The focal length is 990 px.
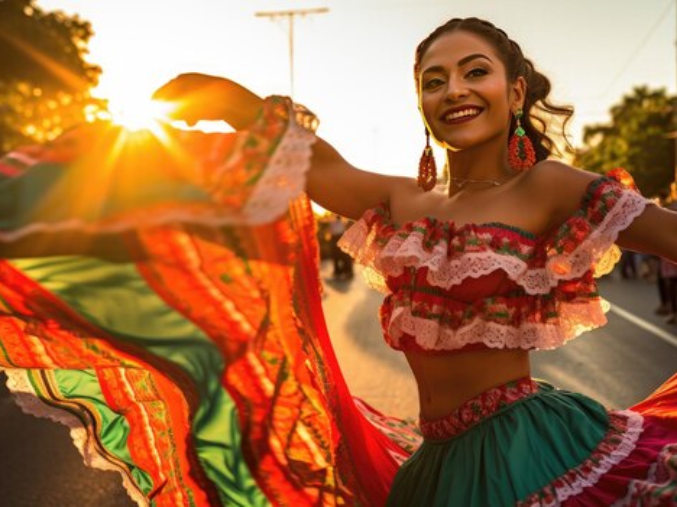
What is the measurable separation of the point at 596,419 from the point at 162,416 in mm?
1031

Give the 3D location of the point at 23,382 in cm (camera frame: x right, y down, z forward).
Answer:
(-77, 31, 242)

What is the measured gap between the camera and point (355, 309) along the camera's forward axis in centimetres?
1662

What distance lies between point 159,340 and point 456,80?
1.04 meters

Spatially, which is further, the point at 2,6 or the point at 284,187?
the point at 2,6

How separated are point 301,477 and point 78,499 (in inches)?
123

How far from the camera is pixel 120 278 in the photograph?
1.96m

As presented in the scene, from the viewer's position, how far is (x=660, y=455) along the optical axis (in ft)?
7.29

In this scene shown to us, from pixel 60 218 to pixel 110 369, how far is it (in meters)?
0.58

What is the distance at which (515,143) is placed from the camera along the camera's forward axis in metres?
2.63

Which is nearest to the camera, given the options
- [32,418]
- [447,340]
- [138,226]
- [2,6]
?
[138,226]

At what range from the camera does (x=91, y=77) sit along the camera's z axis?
30.2m

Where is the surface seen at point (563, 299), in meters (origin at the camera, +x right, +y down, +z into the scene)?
(0.55, 0.11, 2.42)

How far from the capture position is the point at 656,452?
225 cm

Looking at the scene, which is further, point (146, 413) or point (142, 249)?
point (146, 413)

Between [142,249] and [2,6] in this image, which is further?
[2,6]

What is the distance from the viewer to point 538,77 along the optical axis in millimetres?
2767

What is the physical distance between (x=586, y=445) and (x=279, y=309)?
30.4 inches

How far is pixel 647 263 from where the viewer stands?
80.4ft

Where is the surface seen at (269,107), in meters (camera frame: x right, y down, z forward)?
(-0.16, -0.34, 2.32)

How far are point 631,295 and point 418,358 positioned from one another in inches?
668

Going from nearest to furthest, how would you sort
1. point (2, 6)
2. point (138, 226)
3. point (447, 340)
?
point (138, 226) → point (447, 340) → point (2, 6)

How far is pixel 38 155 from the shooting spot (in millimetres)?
1996
